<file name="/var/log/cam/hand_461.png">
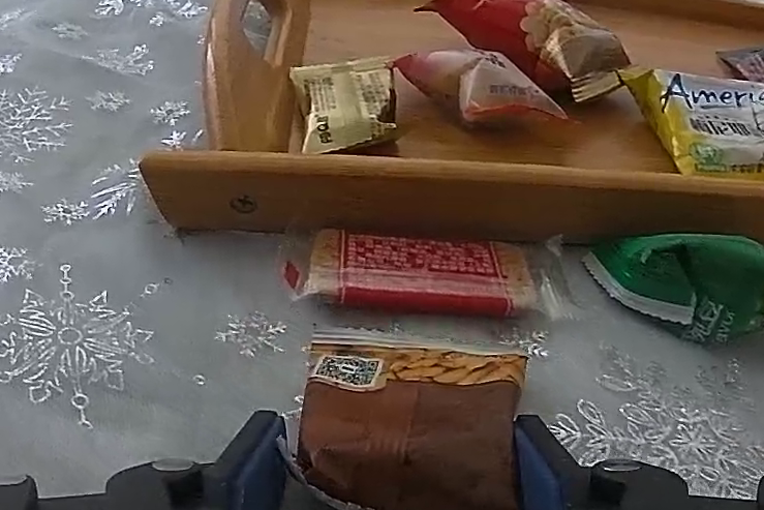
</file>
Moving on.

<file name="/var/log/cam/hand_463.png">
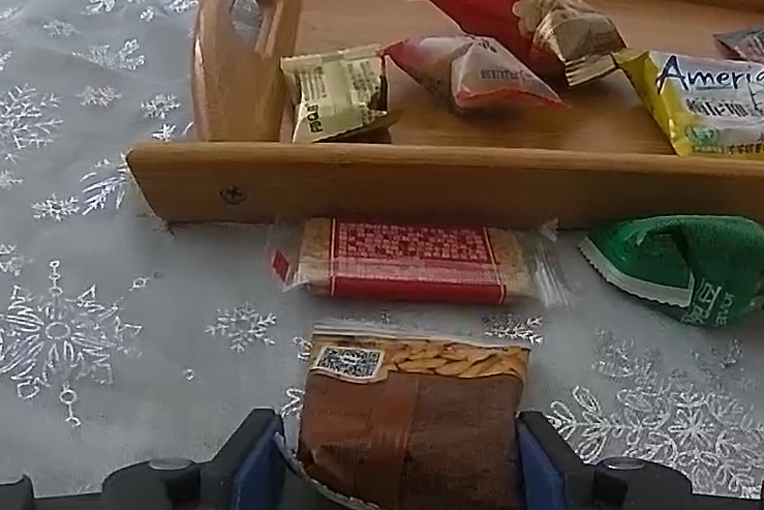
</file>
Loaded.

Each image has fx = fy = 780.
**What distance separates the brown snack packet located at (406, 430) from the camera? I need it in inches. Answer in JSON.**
{"estimate_in": 5.5}

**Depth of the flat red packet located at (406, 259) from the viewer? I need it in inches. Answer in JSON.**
{"estimate_in": 8.4}

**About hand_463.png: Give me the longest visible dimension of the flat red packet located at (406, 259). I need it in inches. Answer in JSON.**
{"estimate_in": 3.0}

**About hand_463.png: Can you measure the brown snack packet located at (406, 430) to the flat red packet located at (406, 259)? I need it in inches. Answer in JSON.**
{"estimate_in": 3.1}

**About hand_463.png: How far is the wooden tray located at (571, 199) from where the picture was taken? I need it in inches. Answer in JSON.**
{"estimate_in": 9.3}

